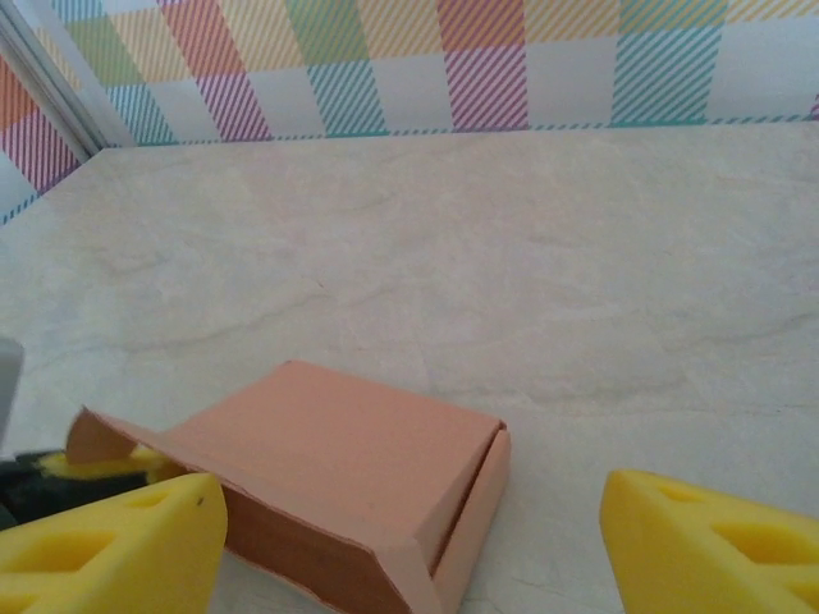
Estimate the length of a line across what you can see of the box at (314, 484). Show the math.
Actual size ≈ 19.3 cm
Opposite edges: (78, 415), (487, 535)
Size in pixels = √((487 − 78)² + (535 − 415)²) = 426 px
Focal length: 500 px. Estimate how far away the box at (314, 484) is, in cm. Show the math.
Depth = focal length × actual size / size in pixels = 500 × 19.3 / 426 = 22.7 cm
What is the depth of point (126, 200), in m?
0.633
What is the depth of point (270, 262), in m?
0.471
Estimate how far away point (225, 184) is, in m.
0.603
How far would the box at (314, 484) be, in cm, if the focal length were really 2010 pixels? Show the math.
Depth = focal length × actual size / size in pixels = 2010 × 19.3 / 426 = 91.1 cm
